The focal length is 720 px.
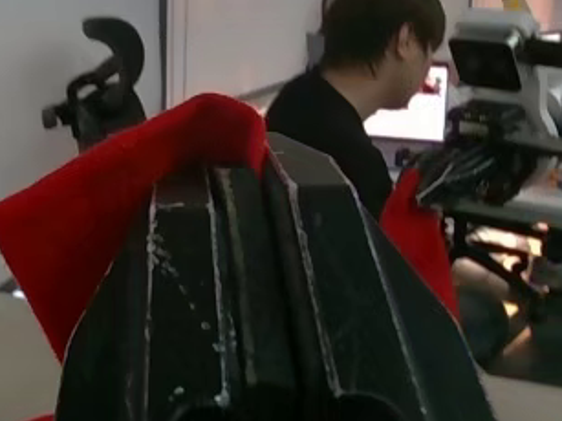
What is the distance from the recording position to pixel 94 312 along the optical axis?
66 mm

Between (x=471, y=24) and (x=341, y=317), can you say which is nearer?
(x=341, y=317)

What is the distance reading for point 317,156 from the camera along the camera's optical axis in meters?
0.09

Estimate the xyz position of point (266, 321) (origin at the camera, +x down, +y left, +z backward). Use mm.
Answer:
(10, 1, -66)

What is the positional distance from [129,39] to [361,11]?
0.36 meters

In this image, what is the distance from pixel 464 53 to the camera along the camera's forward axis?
43.4cm

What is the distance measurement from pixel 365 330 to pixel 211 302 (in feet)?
0.04

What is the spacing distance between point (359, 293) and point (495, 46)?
383 millimetres

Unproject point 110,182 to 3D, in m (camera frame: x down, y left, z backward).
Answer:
(-0.003, 0.021, -0.088)

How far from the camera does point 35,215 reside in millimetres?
88

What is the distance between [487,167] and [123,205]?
0.38 metres

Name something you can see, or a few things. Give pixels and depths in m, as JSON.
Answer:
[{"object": "person", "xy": [367, 64], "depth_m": 1.061}]

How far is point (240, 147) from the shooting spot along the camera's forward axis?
0.09 m

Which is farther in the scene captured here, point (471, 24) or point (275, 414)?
point (471, 24)

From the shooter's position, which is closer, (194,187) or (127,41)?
(194,187)

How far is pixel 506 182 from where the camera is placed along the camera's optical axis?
451 mm

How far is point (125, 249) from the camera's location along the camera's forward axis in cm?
7.1

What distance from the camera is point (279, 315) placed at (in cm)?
6.7
